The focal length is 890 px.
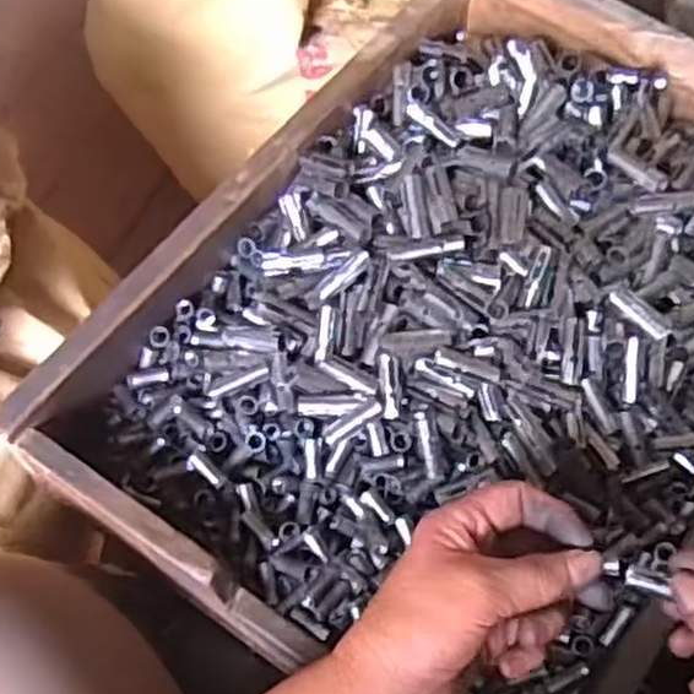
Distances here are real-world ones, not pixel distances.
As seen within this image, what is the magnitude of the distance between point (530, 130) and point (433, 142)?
0.06m

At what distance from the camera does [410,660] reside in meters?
0.36

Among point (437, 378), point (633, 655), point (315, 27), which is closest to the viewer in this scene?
point (633, 655)

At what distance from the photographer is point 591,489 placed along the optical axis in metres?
0.51

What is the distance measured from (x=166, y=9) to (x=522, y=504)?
1.945 feet

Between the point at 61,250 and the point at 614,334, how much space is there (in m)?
0.37

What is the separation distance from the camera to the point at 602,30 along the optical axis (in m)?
0.59

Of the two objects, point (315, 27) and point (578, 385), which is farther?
point (315, 27)

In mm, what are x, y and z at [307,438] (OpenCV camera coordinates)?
(-23, 54, 512)

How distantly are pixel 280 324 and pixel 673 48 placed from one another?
30.1cm

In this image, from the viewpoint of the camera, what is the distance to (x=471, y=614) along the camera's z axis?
370 millimetres

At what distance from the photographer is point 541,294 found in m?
0.52

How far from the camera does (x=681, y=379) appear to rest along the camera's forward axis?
1.712 ft

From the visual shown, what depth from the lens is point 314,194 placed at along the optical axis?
555 millimetres

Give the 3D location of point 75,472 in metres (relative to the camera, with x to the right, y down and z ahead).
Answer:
(-0.143, 0.067, 0.463)

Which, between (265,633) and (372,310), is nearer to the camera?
(265,633)

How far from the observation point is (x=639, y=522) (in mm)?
515

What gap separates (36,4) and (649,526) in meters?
1.05

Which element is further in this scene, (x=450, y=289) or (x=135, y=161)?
(x=135, y=161)

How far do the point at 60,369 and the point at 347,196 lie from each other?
19.7 centimetres

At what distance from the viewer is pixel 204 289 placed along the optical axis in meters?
0.55

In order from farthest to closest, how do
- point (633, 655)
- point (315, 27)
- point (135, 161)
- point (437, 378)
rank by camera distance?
point (135, 161) → point (315, 27) → point (437, 378) → point (633, 655)

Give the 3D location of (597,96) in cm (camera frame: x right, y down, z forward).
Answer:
(15.2, -15.0, 56.8)
